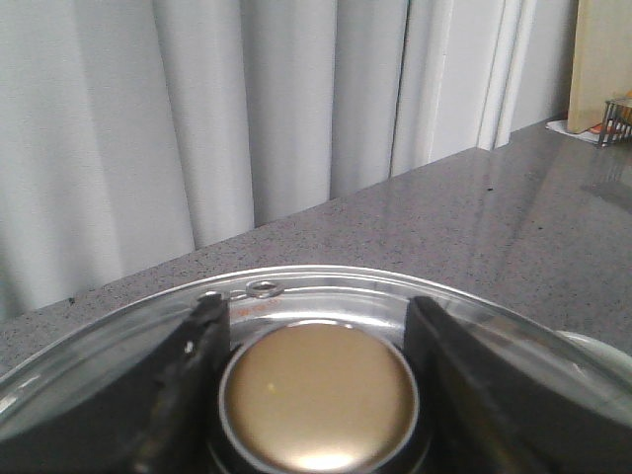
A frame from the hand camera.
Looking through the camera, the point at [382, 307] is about 24 centimetres away.
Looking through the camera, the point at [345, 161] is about 65 centimetres away.
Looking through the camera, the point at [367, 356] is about 10 centimetres away.
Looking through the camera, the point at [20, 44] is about 33 centimetres away.
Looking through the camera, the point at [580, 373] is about 18 centimetres away.
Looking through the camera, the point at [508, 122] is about 79 centimetres away.
